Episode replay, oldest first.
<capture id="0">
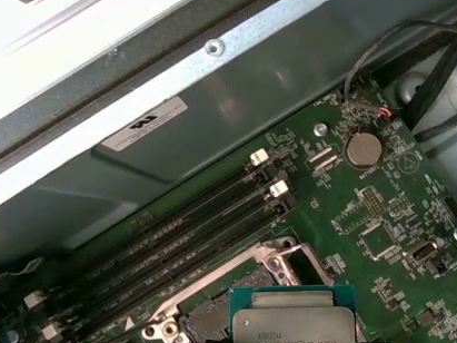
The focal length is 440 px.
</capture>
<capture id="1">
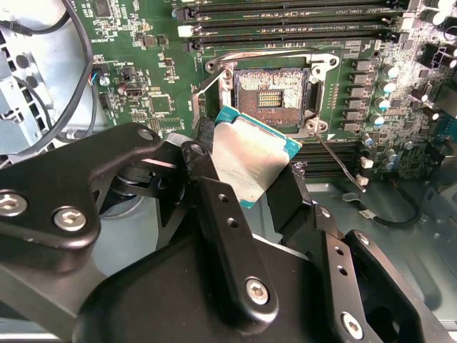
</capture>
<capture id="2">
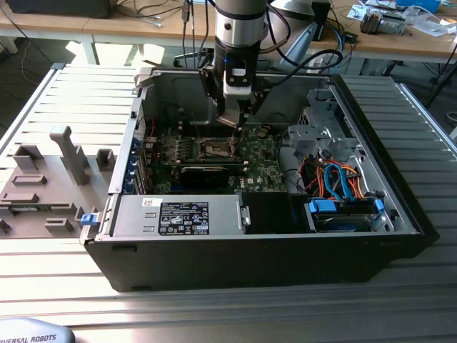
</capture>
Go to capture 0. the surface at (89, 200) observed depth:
201 millimeters
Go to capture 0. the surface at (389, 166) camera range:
250 millimeters
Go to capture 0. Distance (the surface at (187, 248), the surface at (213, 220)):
23 millimeters
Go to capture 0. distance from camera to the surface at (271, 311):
145 millimeters
